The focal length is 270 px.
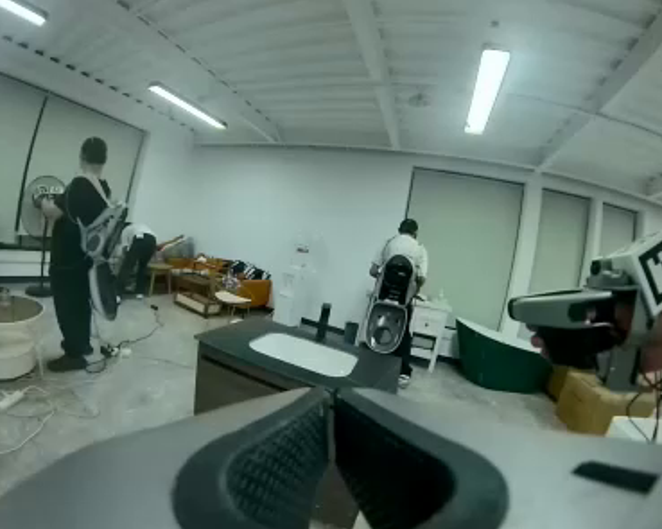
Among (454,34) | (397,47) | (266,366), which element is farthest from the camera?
(397,47)

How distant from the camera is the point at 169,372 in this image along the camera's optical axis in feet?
6.253

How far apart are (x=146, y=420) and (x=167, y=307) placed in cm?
234.2

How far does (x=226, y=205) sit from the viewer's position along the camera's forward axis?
4.491 metres

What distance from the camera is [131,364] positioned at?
1817mm

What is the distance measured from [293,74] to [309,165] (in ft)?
5.456

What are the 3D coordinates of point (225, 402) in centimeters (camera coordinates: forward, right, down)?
(99.1, -42.3, 56.1)

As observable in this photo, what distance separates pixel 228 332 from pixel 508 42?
2.581 m

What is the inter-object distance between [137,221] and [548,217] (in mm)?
6288

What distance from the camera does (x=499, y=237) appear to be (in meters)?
3.271

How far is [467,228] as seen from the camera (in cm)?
339.4

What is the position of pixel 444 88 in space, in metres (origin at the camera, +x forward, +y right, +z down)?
(2.172, 1.083, -1.666)

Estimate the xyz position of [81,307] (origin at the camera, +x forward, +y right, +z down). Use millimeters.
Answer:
(1512, -1766, 329)

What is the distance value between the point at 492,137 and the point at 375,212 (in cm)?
182.6

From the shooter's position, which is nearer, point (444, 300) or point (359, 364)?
point (359, 364)

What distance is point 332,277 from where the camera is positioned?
3.925 metres

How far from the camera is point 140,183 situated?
3.906 m

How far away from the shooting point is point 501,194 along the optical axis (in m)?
3.241

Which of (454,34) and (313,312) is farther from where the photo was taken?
(313,312)

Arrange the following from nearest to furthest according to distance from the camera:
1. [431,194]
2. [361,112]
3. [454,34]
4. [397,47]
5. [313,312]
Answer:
[454,34] < [397,47] < [361,112] < [431,194] < [313,312]

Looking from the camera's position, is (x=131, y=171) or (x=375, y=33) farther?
(x=131, y=171)

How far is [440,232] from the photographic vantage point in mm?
3503

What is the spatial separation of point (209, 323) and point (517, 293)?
396.8 cm
